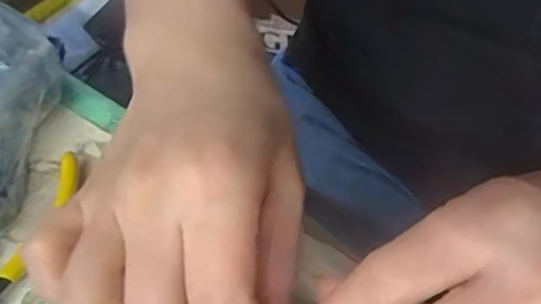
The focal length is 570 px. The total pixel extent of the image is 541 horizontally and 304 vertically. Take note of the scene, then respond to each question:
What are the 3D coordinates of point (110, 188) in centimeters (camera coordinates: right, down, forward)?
(-4.7, 1.1, 18.5)

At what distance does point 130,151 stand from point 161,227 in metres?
0.033

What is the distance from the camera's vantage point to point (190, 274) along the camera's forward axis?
16.4 cm

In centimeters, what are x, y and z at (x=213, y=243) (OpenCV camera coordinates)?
(-1.5, 2.6, 16.4)

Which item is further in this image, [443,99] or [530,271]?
[443,99]

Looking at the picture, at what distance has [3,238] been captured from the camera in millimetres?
277

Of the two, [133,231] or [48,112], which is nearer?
[133,231]

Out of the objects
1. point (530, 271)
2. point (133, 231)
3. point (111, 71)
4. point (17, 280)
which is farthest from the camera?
point (111, 71)

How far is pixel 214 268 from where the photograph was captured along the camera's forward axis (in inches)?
6.42

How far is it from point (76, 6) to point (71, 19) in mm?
19

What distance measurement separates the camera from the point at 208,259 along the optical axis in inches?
6.44

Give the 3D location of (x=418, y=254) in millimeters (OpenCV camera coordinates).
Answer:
(39, 27, 145)

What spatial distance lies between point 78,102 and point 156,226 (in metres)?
0.170

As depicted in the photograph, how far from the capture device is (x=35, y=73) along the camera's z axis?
11.78 inches

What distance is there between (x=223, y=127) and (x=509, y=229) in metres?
0.089

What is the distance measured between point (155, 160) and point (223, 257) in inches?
1.46

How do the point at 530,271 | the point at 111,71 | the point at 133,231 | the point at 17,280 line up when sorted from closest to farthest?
the point at 530,271
the point at 133,231
the point at 17,280
the point at 111,71

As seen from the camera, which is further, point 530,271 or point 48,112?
point 48,112

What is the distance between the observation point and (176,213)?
0.168 meters

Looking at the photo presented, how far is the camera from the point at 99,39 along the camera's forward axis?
774 millimetres

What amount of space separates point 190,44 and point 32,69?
118 millimetres

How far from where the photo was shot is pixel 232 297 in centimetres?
16.2

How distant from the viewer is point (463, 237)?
138 mm
